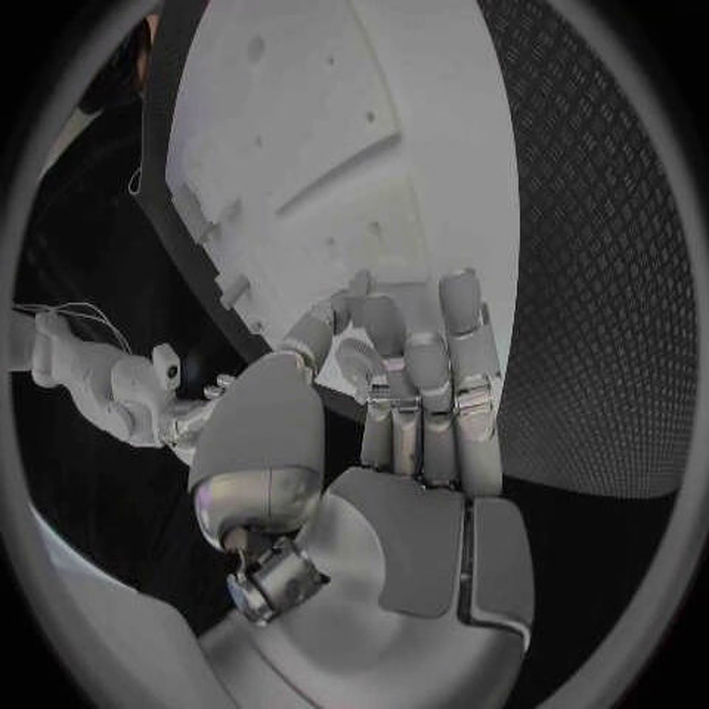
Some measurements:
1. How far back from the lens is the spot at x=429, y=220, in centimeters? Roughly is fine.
10 centimeters
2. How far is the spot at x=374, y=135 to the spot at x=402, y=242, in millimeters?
49 millimeters
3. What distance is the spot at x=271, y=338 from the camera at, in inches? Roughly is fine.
12 inches
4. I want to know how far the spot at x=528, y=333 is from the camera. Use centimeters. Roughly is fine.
10 centimeters
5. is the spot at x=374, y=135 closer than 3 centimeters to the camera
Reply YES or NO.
NO
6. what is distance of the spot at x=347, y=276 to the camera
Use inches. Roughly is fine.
6 inches
